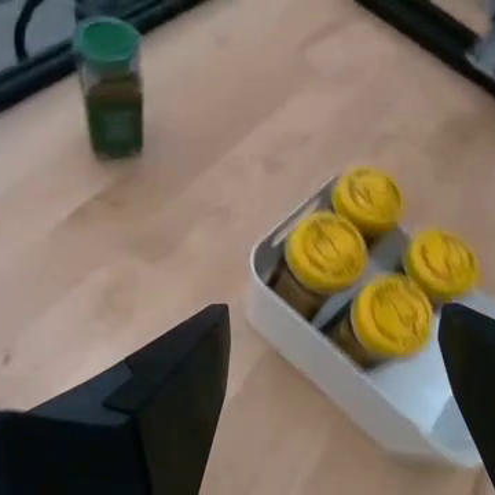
In the picture, is moving to the white tray at pixel (404, 426) from the centre a move towards or away from the left edge?
a) towards
b) away from
Answer: b)
Would moving the gripper right in the camera's view bring it closer to the green-lidded jar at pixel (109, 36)?
a) no
b) yes
Answer: a)
Would cropping away the left half of this picture keep the part of the white tray at pixel (404, 426) in view?
a) yes
b) no
Answer: a)
